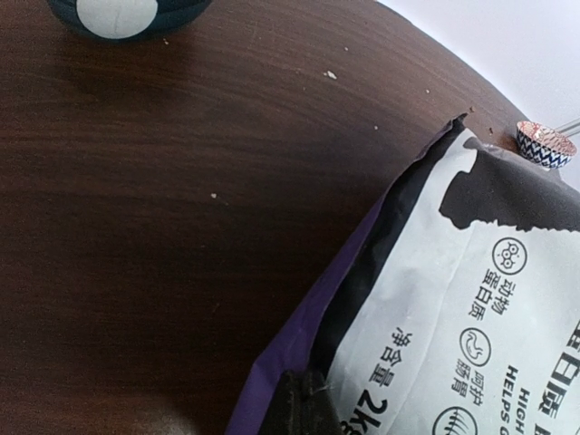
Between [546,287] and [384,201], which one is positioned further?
[384,201]

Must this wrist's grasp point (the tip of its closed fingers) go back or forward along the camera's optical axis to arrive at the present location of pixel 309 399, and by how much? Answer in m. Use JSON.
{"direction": "back", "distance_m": 0.019}

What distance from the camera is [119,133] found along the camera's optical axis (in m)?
0.135

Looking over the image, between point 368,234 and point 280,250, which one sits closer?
point 368,234

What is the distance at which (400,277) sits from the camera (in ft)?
0.345

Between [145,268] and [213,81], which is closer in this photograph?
[145,268]

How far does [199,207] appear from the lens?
0.488 ft

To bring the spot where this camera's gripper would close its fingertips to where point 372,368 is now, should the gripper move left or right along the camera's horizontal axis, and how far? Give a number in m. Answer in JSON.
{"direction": "right", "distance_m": 0.022}

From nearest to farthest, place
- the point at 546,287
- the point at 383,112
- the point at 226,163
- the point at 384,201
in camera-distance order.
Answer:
the point at 546,287
the point at 384,201
the point at 226,163
the point at 383,112

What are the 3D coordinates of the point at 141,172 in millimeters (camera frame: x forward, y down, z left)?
(138, -27, 78)

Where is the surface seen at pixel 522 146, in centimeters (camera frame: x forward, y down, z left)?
(39.4, -13.1, -36.6)

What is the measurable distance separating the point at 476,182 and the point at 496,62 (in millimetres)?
497

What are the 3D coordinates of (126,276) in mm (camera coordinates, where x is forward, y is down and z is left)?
(124, 23, 79)

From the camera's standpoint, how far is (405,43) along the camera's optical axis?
305mm

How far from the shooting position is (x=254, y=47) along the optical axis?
19.1 cm

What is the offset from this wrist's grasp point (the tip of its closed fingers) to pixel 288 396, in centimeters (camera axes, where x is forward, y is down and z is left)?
(-1.8, -0.7, 0.4)

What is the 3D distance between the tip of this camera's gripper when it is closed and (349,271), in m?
0.044

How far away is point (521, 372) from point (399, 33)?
1.207 ft

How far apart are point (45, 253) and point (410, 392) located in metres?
0.157

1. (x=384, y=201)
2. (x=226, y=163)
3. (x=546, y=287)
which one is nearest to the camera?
(x=546, y=287)

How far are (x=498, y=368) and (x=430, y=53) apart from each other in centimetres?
39.0

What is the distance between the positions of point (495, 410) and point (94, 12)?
0.737ft

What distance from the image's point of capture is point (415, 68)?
0.296 meters

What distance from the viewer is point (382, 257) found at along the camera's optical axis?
0.111 meters

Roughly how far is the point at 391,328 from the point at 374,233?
0.039m

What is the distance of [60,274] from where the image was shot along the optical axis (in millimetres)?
108

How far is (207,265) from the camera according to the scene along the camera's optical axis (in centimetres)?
14.4
